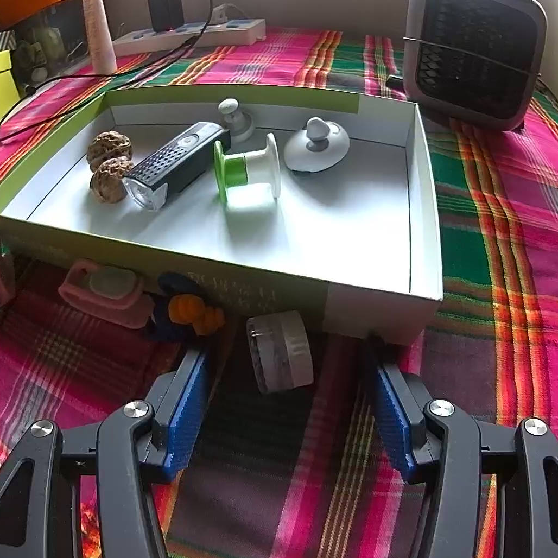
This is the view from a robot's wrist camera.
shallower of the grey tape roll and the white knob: grey tape roll
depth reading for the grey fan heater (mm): 188
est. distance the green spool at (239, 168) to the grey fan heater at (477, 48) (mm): 211
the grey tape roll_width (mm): 18
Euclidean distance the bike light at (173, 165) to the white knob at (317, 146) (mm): 79
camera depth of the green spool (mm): 159
